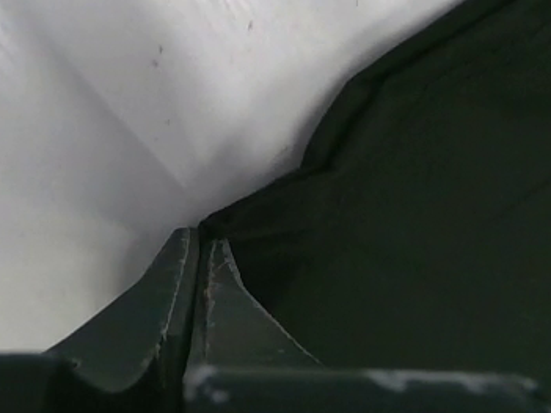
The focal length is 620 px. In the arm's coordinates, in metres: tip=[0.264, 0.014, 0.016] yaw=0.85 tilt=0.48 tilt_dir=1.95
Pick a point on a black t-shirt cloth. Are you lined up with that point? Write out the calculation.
Black t-shirt cloth: at (504, 197)
Spot straight below the gripper: (198, 240)
Gap right in the image: about 0.084 m
Gap up in the image: about 0.003 m
Image right, in the arm's axes = (cos(yaw), sin(yaw)) = (cos(0.85), sin(0.85)) = (0.660, 0.751)
Image up, in the arm's axes = (-sin(yaw), cos(yaw)) = (-0.751, 0.660)
Move = gap right * image right + gap up * image up = 0.084 * (0.660, 0.751) + 0.003 * (-0.751, 0.660) = (0.053, 0.065) m
New position = tip + move = (0.264, 0.014) + (0.053, 0.065) = (0.317, 0.079) m
Length of the move = sqrt(0.053^2 + 0.065^2) = 0.084 m
Lined up (within 0.02 m)? 0.084 >= 0.02, so no
